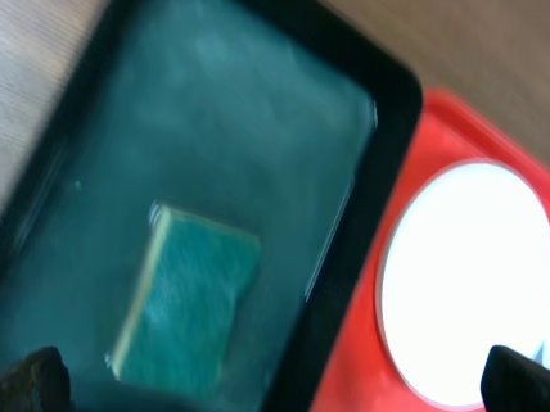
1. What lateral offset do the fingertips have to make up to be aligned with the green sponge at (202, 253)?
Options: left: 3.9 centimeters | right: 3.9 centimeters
left: 3.9 centimeters
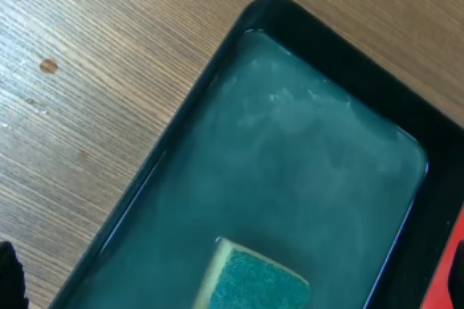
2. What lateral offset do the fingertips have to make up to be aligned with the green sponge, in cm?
right: 0.9 centimeters
